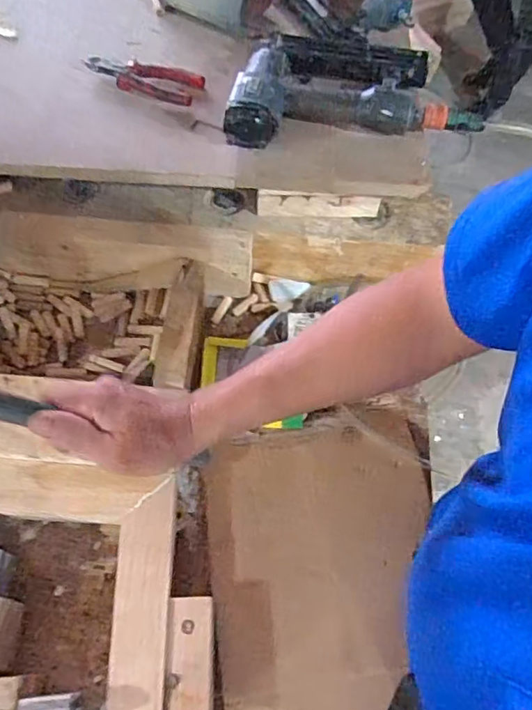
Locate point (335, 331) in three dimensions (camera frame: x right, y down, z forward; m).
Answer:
(0.058, -0.018, 0.452)

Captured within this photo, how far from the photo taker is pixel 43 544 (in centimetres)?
62.4

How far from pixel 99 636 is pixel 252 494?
21.8 cm

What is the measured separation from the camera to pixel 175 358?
67.1 cm

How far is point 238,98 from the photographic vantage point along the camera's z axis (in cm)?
64.4

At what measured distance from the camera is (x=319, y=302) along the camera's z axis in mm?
769

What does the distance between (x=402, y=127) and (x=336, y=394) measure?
0.409 m

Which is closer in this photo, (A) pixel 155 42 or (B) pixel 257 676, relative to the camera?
(B) pixel 257 676

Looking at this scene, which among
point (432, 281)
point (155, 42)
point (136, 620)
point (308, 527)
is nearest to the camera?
point (432, 281)

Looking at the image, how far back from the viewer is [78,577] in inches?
23.96

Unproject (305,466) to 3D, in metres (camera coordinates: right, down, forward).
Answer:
(0.049, 0.136, 0.671)

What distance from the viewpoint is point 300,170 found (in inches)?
26.75

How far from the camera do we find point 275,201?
72.6 cm

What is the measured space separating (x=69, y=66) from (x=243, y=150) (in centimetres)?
29.7

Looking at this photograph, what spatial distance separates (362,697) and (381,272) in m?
0.522

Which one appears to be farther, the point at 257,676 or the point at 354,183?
the point at 354,183

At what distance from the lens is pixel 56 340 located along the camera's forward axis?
74.9 cm

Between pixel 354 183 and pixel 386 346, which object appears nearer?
pixel 386 346

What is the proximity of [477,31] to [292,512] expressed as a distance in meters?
2.421

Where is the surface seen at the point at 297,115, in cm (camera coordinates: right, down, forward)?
(4.2, -30.5, 72.1)

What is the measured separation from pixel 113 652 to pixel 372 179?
58.9 centimetres

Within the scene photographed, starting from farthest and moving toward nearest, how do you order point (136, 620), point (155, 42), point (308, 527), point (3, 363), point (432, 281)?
point (155, 42), point (3, 363), point (308, 527), point (136, 620), point (432, 281)

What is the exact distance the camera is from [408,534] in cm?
64.0
